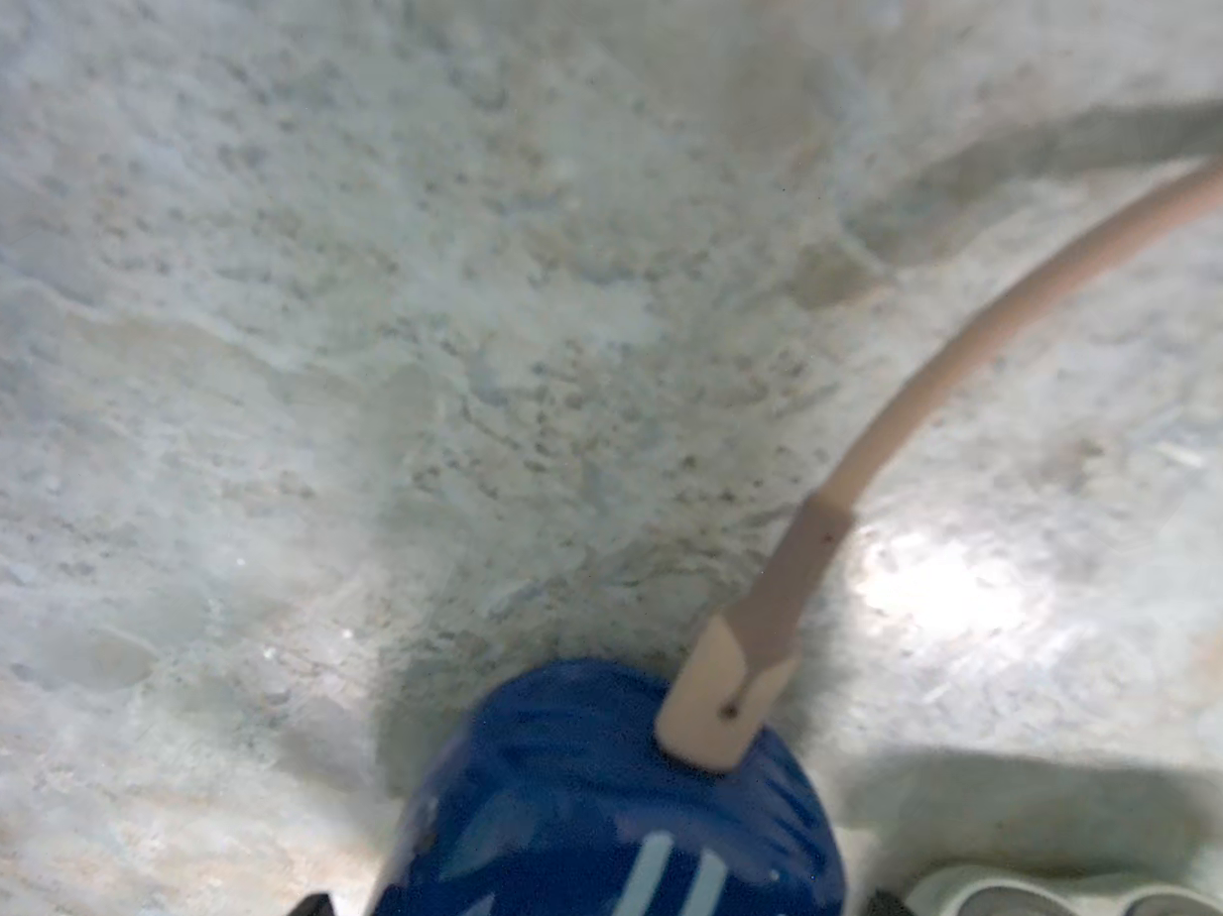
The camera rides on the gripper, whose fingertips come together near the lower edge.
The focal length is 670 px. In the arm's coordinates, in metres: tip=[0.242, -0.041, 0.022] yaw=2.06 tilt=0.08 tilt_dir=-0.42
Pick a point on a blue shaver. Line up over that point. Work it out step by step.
Blue shaver: pixel (566, 836)
Spot straight below the gripper: (601, 913)
Error right in the picture ≈ -0.003 m
Error up in the picture ≈ 0.026 m
Picture right, in the arm's axes = (cos(yaw), sin(yaw)) = (cos(2.06), sin(2.06)) = (-0.470, 0.883)
Picture up, in the arm's axes = (-sin(yaw), cos(yaw)) = (-0.883, -0.470)
Move = error right · picture right + error up · picture up = -0.003 · (-0.470, 0.883) + 0.026 · (-0.883, -0.470) = (-0.022, -0.015) m
New position = tip + move = (0.242, -0.041) + (-0.022, -0.015) = (0.220, -0.056) m
Length of the move = √((-0.022)² + (-0.015)²) = 0.027 m
Lined up before moving (within 0.02 m)? 0.027 ≥ 0.02, so no
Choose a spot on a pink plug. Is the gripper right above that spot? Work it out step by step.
Pink plug: pixel (733, 692)
Spot straight below the gripper: (601, 913)
Error right in the picture ≈ 0.017 m
Error up in the picture ≈ 0.033 m
Picture right, in the arm's axes = (cos(yaw), sin(yaw)) = (cos(2.06), sin(2.06)) = (-0.470, 0.883)
Picture up, in the arm's axes = (-sin(yaw), cos(yaw)) = (-0.883, -0.470)
Move = error right · picture right + error up · picture up = 0.017 · (-0.470, 0.883) + 0.033 · (-0.883, -0.470) = (-0.037, 0.000) m
New position = tip + move = (0.242, -0.041) + (-0.037, 0.000) = (0.205, -0.041) m
Length of the move = √((-0.037)² + 0.000²) = 0.037 m
Lined up (within 0.02 m)? 0.037 ≥ 0.02, so no
